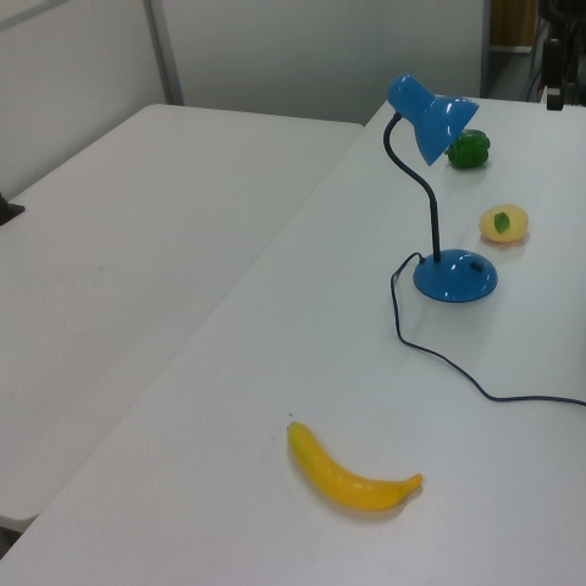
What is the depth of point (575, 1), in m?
0.934
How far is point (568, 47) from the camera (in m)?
0.976
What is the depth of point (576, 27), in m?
0.996
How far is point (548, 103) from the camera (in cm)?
100.7
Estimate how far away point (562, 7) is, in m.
0.941
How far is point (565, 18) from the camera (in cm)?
94.8
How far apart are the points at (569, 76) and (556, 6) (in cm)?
14.9
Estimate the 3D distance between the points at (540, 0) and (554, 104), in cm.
13.3
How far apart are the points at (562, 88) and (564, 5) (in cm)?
10.6
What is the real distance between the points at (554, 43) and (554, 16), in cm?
3.9
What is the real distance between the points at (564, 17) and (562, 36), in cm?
2.3
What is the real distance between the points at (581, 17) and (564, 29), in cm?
2.5
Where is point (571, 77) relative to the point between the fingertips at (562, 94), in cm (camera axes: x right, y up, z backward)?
2.0, 3.1, -2.4
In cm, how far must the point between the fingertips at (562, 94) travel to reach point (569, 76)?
4.4
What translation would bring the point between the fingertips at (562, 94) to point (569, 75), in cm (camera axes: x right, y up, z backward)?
1.6, 3.4, -2.3
